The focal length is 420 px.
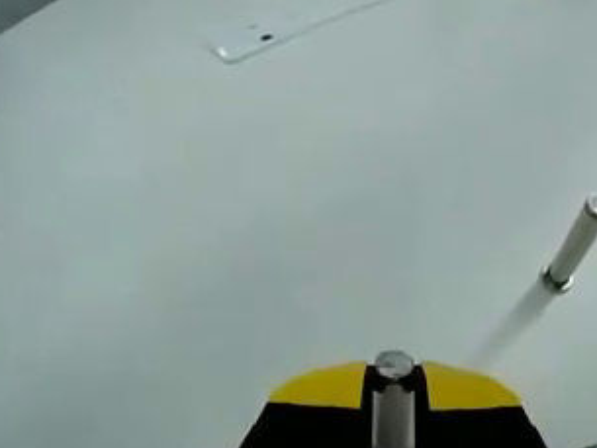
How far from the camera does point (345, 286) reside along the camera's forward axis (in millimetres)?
192

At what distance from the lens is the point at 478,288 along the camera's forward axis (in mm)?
177

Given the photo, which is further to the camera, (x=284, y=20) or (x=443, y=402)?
(x=284, y=20)

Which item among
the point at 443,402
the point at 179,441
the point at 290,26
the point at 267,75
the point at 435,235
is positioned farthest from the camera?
the point at 290,26

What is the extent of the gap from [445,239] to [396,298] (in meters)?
0.041

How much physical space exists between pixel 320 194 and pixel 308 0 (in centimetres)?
28.3

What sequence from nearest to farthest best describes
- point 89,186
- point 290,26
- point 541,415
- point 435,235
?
point 541,415 < point 435,235 < point 89,186 < point 290,26

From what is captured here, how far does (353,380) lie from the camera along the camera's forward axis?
0.322 ft

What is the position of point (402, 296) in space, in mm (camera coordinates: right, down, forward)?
(46, 34, 184)

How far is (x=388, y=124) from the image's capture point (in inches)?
10.12

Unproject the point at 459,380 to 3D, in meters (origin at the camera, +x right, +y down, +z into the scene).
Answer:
(0.038, 0.040, 0.092)

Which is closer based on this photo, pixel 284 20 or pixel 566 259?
pixel 566 259

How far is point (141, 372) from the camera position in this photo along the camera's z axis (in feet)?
0.599

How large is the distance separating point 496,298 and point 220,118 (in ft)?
0.714

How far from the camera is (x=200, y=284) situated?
0.680ft

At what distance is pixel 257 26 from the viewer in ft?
1.241

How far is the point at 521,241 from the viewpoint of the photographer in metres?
0.186

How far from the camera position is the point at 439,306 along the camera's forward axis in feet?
0.579

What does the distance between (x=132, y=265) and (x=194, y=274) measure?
0.138 ft

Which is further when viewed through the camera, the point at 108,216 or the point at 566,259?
the point at 108,216

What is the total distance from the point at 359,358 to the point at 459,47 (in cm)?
26.9

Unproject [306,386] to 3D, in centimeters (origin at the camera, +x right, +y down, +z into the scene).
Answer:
(0.0, 4.0, 9.7)

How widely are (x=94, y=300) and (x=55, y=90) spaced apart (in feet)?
0.952
